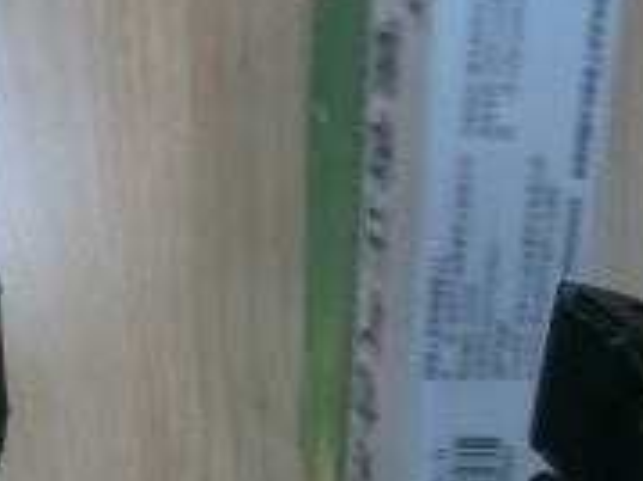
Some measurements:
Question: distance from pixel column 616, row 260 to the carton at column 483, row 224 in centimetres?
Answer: ~12.4 cm

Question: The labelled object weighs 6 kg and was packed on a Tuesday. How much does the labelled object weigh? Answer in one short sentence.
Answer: The labelled object weighs 6 kg.

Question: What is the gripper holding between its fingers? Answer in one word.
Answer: Nothing

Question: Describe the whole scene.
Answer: A long object with a green strip, a pale band of dark writing and a printed label lies on a light wood-grain surface. The picture is blurry, so the text can't be read clearly. Dark gripper parts show at the left and right edges.

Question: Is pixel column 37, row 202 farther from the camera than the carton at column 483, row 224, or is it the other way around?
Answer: pixel column 37, row 202

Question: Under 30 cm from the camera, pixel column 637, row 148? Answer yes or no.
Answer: yes

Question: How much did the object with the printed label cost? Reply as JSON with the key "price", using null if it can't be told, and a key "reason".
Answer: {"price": null, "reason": "The photo can't show what the object cost."}

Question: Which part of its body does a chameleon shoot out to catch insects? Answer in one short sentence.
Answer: A chameleon shoots out its long, sticky tongue.

